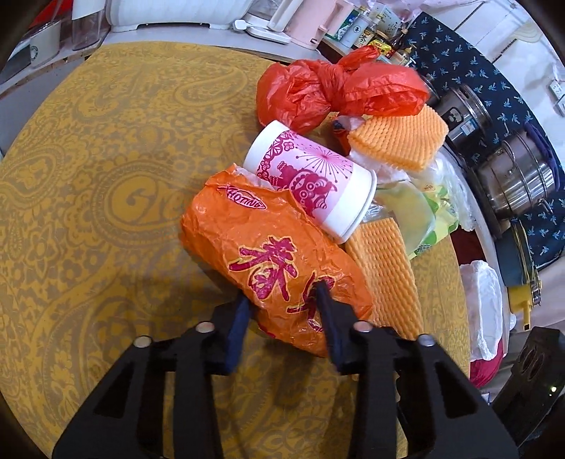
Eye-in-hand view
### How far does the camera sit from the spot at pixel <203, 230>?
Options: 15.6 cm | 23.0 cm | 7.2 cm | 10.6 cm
10.6 cm

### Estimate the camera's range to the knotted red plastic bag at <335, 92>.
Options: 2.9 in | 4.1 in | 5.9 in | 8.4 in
5.9 in

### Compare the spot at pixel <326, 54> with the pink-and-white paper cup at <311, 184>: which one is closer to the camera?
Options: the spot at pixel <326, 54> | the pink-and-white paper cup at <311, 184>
the pink-and-white paper cup at <311, 184>

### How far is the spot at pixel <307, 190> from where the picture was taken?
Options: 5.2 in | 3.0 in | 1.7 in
5.2 in

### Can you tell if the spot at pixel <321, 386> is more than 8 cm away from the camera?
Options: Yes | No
Yes

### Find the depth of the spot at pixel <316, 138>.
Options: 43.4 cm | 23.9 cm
23.9 cm

